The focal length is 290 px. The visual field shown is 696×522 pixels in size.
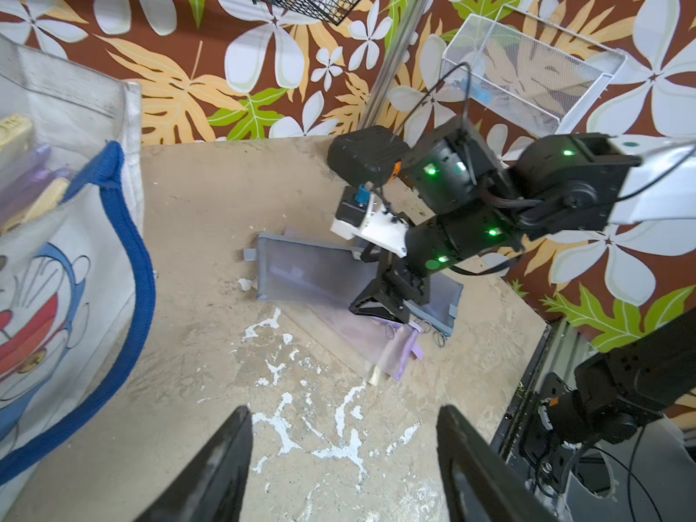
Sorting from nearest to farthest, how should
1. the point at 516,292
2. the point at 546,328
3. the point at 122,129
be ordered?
the point at 122,129, the point at 546,328, the point at 516,292

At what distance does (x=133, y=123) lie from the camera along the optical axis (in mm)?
234

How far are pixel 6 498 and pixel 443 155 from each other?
1.420ft

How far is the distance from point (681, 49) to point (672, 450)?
674 millimetres

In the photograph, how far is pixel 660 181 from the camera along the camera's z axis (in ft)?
0.748

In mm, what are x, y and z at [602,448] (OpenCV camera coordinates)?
(433, 299, 503)

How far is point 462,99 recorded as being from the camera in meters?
0.727

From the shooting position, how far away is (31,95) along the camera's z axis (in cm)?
21.1

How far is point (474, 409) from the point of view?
453 mm

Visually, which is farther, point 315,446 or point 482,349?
point 482,349

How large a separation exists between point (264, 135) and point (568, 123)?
629mm

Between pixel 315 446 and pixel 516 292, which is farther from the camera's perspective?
pixel 516 292

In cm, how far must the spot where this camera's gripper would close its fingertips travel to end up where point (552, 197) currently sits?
24.4

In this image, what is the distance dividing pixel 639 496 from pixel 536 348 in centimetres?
23.9

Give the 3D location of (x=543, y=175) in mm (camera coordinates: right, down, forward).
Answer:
(162, -66, 244)

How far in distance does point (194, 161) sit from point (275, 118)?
23.5cm

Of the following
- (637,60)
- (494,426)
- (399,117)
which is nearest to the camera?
(494,426)

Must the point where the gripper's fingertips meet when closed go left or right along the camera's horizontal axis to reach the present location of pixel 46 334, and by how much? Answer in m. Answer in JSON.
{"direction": "left", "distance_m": 0.226}

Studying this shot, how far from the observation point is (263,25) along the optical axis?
533mm

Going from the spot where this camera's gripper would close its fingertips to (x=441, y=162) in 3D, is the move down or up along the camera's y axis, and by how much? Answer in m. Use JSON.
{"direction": "up", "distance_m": 0.131}

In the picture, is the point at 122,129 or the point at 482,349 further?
the point at 482,349

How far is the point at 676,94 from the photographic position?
49.0 cm

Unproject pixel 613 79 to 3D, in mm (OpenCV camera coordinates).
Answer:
(486, -312, 535)

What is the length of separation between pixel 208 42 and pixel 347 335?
51.5cm

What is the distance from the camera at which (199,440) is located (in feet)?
0.982

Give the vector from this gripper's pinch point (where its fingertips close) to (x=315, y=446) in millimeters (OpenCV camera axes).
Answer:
(-37, 149, 242)

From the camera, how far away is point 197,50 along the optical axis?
0.490m
